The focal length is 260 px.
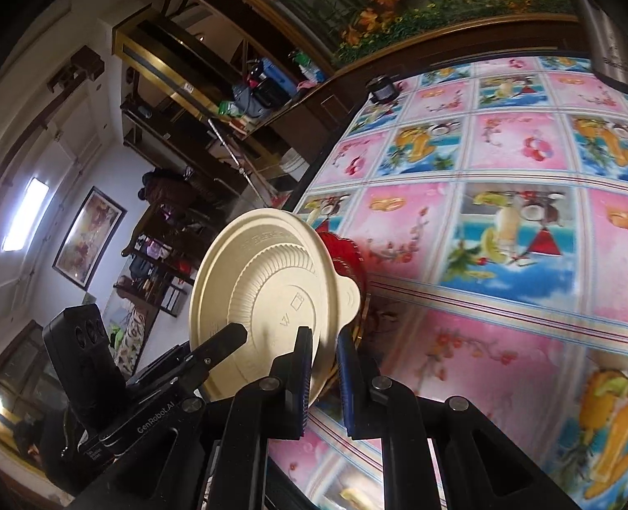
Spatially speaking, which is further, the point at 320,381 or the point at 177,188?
the point at 177,188

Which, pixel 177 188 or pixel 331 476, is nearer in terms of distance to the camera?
pixel 331 476

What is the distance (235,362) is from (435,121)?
0.429 m

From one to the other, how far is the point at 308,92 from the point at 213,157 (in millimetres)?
2695

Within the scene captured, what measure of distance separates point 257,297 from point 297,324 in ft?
0.159

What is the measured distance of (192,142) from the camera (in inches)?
129.70

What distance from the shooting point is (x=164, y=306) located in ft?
10.600

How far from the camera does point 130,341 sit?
335.4 cm

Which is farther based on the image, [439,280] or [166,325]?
[166,325]

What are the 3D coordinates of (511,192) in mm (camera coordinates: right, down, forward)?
(197, -67, 195)

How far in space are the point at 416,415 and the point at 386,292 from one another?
0.191 m

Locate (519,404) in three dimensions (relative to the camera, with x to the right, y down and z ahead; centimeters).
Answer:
(14.1, 10.0, 10.7)

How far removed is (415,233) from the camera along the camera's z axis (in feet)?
0.842

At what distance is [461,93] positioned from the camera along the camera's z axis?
33.2cm

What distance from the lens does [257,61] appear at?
55.89 inches

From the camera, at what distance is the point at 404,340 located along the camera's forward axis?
0.202 meters

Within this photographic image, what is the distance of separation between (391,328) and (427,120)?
1.123 ft

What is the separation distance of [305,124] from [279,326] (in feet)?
5.262

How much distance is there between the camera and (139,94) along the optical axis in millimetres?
2476

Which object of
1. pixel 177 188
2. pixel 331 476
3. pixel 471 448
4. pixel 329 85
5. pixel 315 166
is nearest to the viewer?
pixel 471 448

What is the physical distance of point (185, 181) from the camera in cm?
323.8

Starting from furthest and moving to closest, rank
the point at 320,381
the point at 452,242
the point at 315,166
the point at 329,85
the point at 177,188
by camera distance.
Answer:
the point at 177,188, the point at 329,85, the point at 315,166, the point at 452,242, the point at 320,381

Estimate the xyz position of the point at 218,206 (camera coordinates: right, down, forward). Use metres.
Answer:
(-1.495, -0.776, 3.757)
